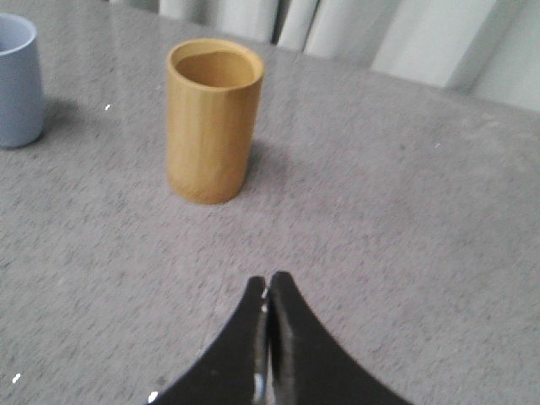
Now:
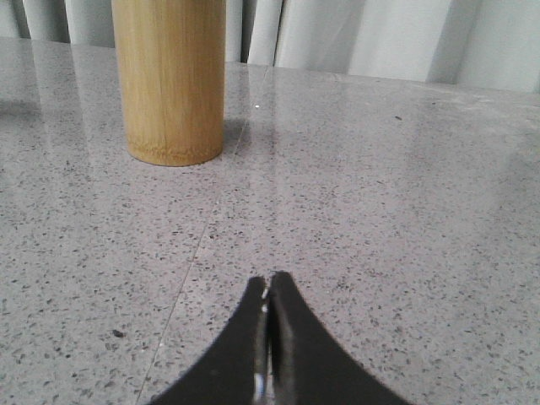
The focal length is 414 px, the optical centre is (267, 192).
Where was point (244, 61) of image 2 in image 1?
[275, 40]
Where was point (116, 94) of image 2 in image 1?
[156, 95]
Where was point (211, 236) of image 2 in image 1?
[226, 291]
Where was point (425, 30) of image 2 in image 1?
[454, 42]
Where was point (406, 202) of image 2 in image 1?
[380, 263]
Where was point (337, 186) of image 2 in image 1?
[330, 238]
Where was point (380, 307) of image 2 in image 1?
hidden
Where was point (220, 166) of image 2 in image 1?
[240, 207]
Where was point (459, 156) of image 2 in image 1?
[441, 207]
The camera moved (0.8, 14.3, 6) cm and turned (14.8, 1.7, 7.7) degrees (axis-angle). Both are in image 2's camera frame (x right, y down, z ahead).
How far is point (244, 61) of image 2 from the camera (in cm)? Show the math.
Same point in image 1: (275, 40)
Lens distortion: small
Without the rotation = (275, 40) rotated by (-14.8, -1.7, -7.7) degrees = (250, 154)
Parallax in y = 154 - 61 = 93 px
Pixels from centre = 154 - 192 = -38 px
Depth = (focal length · move down - pixels from centre · move ahead) / parallax = (414 · 14.3 - (-38) · 6) / 93 = (5920.2 - (-228)) / 93 = 6148.2 / 93 = 66.1 cm
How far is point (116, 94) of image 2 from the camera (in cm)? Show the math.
Same point in image 1: (156, 95)
Lens distortion: small
Without the rotation = (156, 95) rotated by (-14.8, -1.7, -7.7) degrees = (141, 219)
Parallax in y = 219 - 94 = 125 px
Pixels from centre = 219 - 192 = 27 px
Depth = (focal length · move down - pixels from centre · move ahead) / parallax = (414 · 14.3 - 27 · 6) / 125 = (5920.2 - 162) / 125 = 5758.2 / 125 = 46.1 cm
